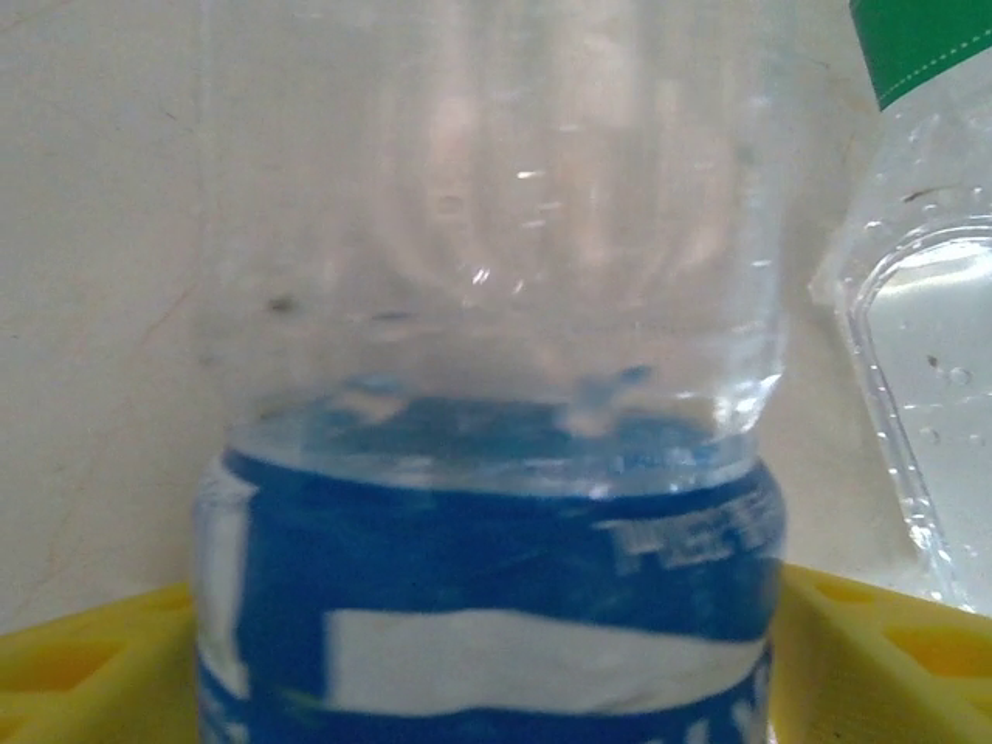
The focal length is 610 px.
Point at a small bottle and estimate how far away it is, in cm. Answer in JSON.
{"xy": [521, 363], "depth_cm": 10.2}
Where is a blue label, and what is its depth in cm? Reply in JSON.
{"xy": [374, 613], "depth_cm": 5.8}
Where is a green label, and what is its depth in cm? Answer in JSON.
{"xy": [915, 39], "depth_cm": 8.8}
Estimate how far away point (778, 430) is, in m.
0.113
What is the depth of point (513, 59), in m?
0.101
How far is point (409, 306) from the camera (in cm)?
10.0
